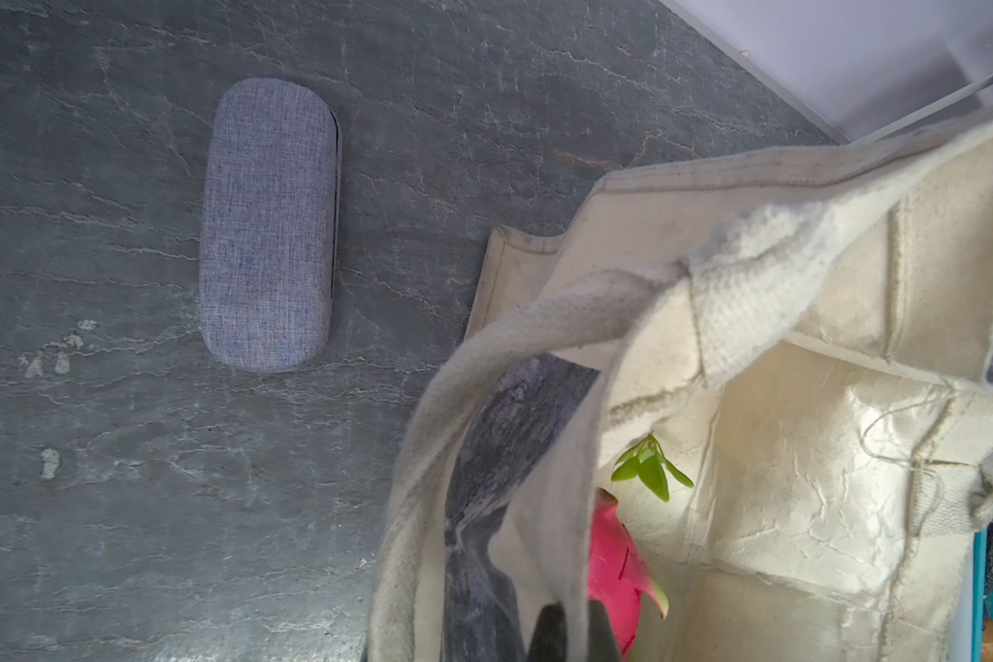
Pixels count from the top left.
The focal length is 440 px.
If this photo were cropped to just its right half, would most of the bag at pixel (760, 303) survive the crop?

yes

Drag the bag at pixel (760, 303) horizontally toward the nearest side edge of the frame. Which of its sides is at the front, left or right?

right

